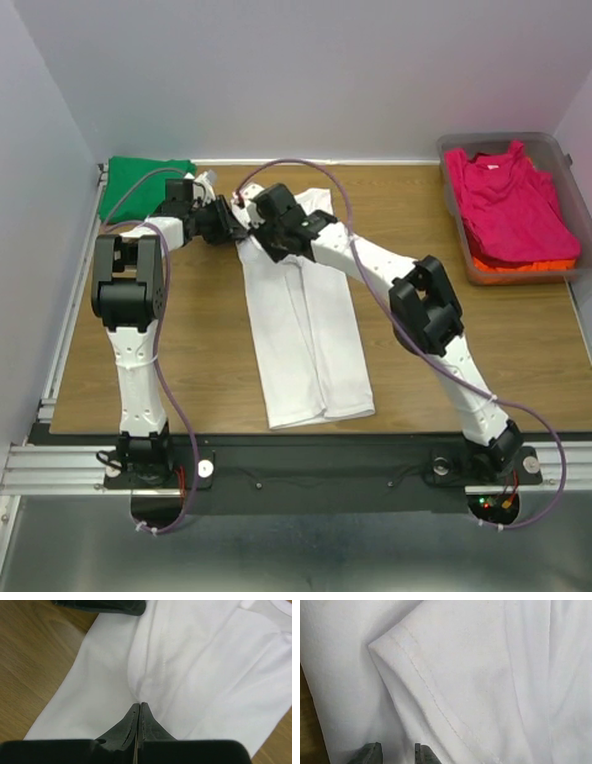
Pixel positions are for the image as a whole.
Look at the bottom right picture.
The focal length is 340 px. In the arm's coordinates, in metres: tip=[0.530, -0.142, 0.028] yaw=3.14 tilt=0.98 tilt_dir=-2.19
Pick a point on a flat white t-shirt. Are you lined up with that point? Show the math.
Flat white t-shirt: at (477, 638)
Spot straight below the gripper: (384, 746)
Gap right in the picture ≈ 0.056 m
Gap up in the picture ≈ 0.050 m
Picture right, in the arm's axes = (cos(yaw), sin(yaw)) = (cos(3.14), sin(3.14)) = (-1.000, 0.002)
Picture up, in the arm's axes = (-sin(yaw), cos(yaw)) = (-0.002, -1.000)
Move = gap right * picture right + gap up * picture up = 0.056 * (-1.000, 0.002) + 0.050 * (-0.002, -1.000) = (-0.056, -0.050) m
Target = tip + move = (0.530, -0.142) + (-0.056, -0.050) = (0.474, -0.192) m
Length of the move = sqrt((-0.056)^2 + (-0.050)^2) = 0.075 m
Lined up (within 0.02 m)? 0.075 >= 0.02, so no
